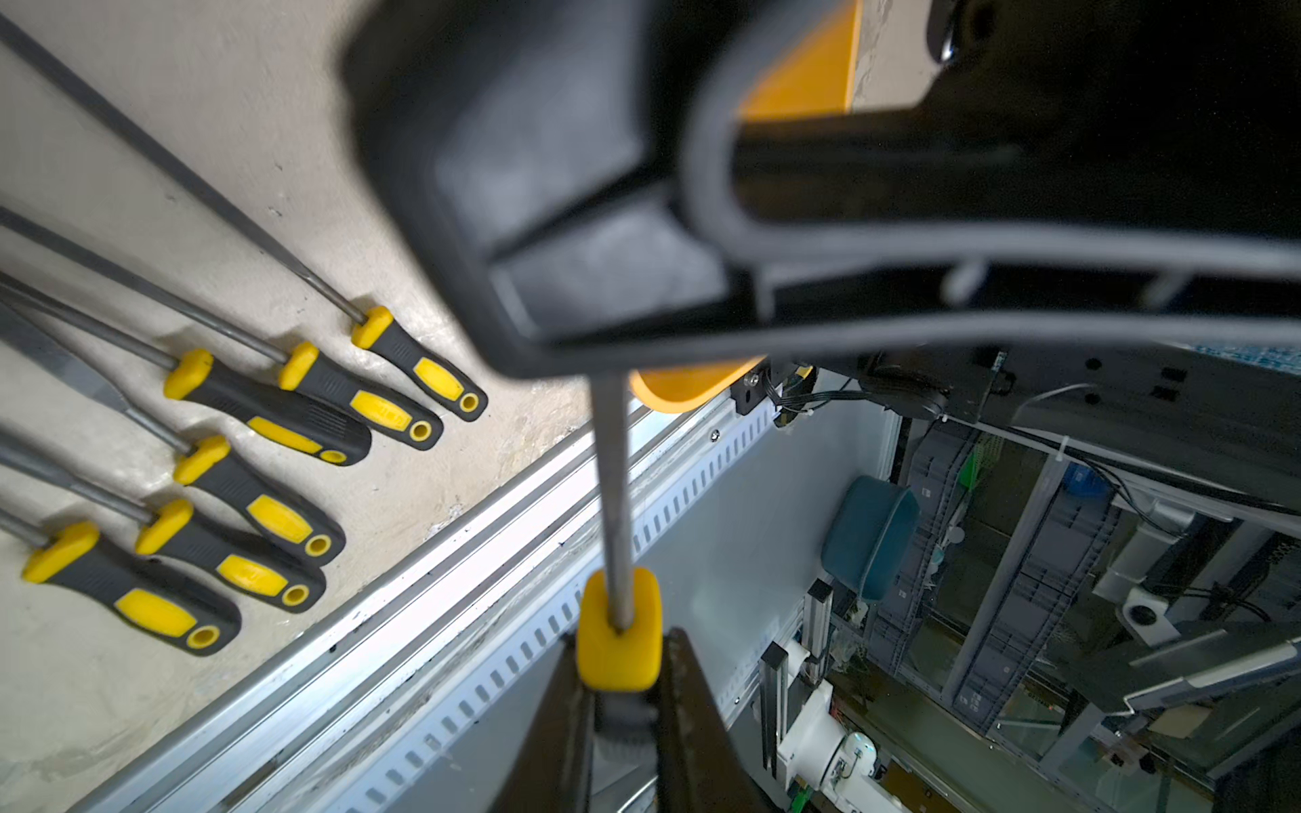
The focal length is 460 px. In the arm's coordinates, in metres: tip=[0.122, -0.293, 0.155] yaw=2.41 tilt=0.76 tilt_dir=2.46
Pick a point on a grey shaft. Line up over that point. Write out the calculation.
Grey shaft: at (160, 292)
Spot straight below the gripper: (411, 430)
Error right in the picture ~ -0.053 m
Error up in the picture ~ 0.057 m
Picture right, in the arm's axes = (cos(yaw), sin(yaw)) = (cos(2.41), sin(2.41)) = (-0.744, 0.668)
Picture up, in the arm's axes = (-sin(yaw), cos(yaw)) = (-0.668, -0.744)
Move = error right * picture right + error up * picture up = -0.053 * (-0.744, 0.668) + 0.057 * (-0.668, -0.744) = (0.001, -0.078) m
Target = tip + move = (0.122, -0.293) + (0.001, -0.078) = (0.123, -0.371) m
Distance to move = sqrt(0.001**2 + (-0.078)**2) = 0.078 m
Lined up before moving (within 0.02 m)? 0.078 >= 0.02, so no
